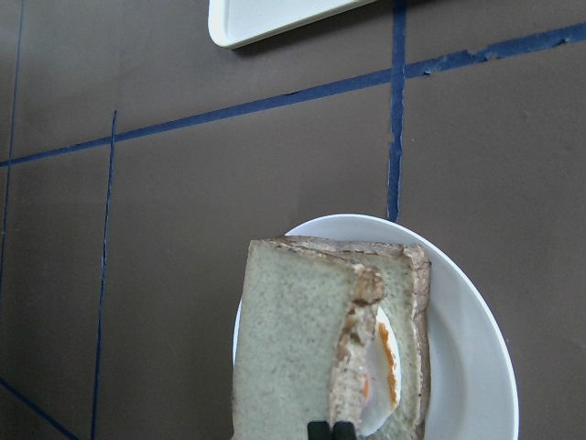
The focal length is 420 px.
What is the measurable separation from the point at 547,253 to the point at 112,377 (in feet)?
1.58

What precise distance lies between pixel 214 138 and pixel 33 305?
47.9 centimetres

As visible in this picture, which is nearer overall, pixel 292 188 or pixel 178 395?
pixel 292 188

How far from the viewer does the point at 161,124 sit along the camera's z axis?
48.3 centimetres

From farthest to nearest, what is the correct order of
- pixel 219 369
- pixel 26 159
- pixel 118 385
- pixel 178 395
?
pixel 26 159
pixel 118 385
pixel 178 395
pixel 219 369

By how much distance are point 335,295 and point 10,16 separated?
109.2cm

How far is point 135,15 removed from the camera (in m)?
0.55

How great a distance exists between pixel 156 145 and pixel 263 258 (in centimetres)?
35.0

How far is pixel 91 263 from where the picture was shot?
564 mm

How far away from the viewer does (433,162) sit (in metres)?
0.28

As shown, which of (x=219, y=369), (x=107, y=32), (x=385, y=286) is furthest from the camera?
(x=107, y=32)

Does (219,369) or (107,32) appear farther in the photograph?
(107,32)

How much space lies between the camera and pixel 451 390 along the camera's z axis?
0.24m

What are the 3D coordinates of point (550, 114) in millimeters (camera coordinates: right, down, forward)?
(142, -58, 235)

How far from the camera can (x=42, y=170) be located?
0.71 meters

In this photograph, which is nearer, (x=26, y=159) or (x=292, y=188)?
(x=292, y=188)

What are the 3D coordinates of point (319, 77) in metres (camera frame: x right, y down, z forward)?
(0.020, -0.114, 0.342)

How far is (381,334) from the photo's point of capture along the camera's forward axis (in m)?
0.24

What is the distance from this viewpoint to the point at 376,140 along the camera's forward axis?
0.994ft

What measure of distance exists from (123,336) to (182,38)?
350mm

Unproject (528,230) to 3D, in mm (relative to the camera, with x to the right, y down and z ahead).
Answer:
(131, 7, 237)

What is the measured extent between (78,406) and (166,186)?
32.5 cm

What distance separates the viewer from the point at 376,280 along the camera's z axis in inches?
6.04
